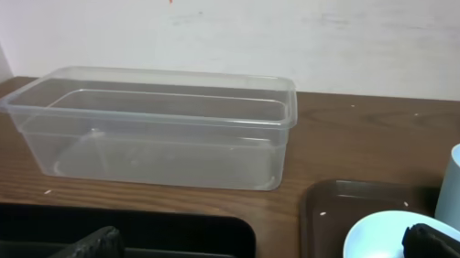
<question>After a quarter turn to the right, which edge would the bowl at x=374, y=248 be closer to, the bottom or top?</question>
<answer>bottom</answer>
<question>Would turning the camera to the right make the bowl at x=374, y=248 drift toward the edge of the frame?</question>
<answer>no</answer>
